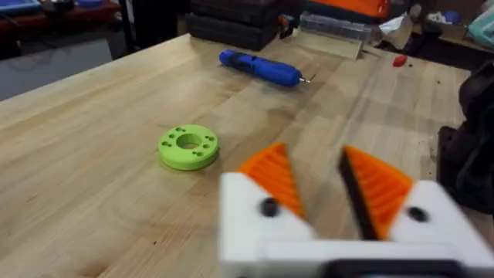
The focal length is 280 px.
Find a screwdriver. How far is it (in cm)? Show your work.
Pixel: (279, 72)
Opposite edges: (220, 53), (308, 82)
Span in pixels = √((308 - 220)² + (82 - 53)²) = 93 px
Real span ≈ 22.2 cm
Distance = focal length × real span / span in pixels = 280 × 22.2 / 93 = 66.8 cm
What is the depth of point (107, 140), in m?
0.44
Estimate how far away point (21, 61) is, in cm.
125.9
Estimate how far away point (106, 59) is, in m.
1.53
